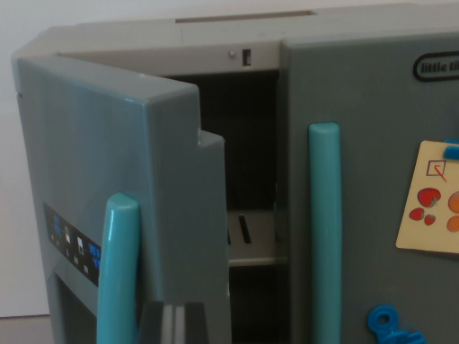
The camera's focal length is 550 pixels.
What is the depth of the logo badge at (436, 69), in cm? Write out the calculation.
Physical size ≈ 1.6 cm
Edges: (435, 53), (437, 80)
Apparent size = sqrt((437 - 435)^2 + (80 - 53)^2) = 27 px
Depth = focal length * physical size / apparent size = 550 * 1.6 / 27 = 32.6 cm
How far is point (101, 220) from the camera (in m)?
0.303
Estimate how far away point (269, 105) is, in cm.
40.1
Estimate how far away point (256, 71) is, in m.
0.368
